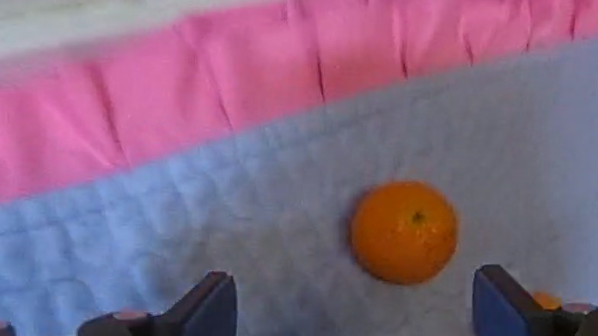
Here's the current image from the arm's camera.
| the orange at (405, 230) width, estimated | 1.7 inches |
